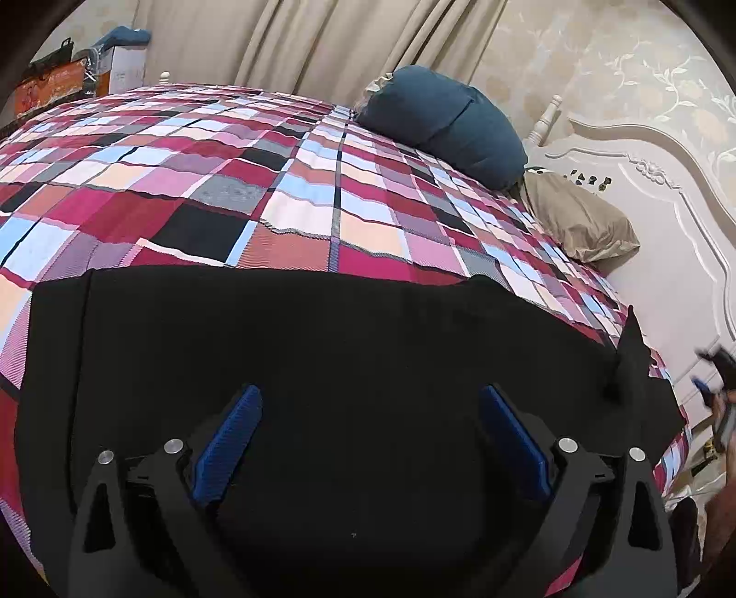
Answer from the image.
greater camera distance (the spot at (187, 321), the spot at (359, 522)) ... The spot at (187, 321)
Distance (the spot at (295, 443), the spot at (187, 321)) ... 7.6 centimetres
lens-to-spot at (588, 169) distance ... 79.0 centimetres
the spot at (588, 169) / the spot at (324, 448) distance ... 130.6 centimetres
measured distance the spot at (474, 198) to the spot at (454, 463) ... 59.0 centimetres
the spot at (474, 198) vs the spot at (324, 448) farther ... The spot at (474, 198)
